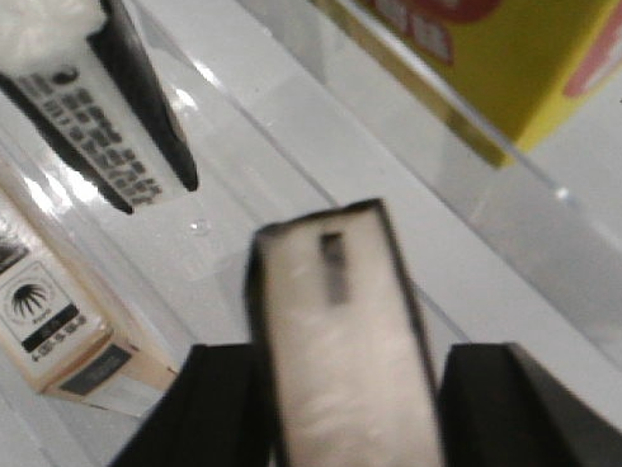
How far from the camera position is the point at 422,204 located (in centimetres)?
26.4

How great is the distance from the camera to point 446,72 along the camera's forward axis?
104 mm

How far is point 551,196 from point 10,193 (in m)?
0.14

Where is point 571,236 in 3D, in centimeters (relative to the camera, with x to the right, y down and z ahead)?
(5.1, 0.1, 12.0)

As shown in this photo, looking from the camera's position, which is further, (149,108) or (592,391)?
(592,391)

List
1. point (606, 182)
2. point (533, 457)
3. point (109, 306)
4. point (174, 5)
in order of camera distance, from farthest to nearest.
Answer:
1. point (174, 5)
2. point (606, 182)
3. point (109, 306)
4. point (533, 457)

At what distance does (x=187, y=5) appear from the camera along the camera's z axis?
0.30 metres

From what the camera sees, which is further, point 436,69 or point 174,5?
point 174,5

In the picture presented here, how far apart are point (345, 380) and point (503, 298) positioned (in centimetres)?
18.1

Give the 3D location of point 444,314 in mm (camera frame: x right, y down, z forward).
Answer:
(54, 32, 249)

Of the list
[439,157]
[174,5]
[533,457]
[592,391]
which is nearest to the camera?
[533,457]

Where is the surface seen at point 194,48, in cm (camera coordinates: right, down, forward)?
(-5.3, -8.5, 28.9)

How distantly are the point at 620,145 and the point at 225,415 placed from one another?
245 millimetres

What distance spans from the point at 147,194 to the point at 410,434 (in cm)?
11.5

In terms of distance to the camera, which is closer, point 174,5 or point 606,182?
point 606,182

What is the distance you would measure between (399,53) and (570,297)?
0.244 ft

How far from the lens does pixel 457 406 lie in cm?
9.9

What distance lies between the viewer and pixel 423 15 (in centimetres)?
9.7

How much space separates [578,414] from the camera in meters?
0.09

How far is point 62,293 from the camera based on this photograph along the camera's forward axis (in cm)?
16.2

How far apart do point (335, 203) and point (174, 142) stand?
0.361 ft

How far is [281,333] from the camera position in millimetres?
88

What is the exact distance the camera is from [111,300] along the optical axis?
0.599ft
